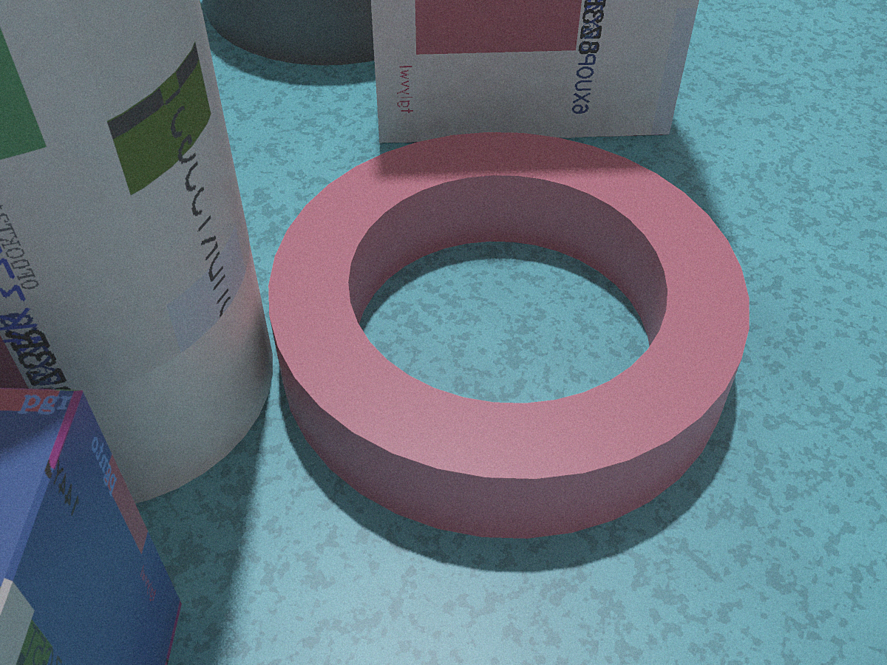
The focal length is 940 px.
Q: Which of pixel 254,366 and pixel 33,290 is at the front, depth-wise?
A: Pixel 33,290.
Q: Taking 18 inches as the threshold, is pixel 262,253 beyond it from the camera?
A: No.
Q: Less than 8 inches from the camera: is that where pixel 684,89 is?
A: No.
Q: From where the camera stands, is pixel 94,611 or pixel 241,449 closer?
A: Pixel 94,611.
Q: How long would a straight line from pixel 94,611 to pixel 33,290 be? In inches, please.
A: 2.1 inches.
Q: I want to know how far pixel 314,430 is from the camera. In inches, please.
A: 8.3 inches.
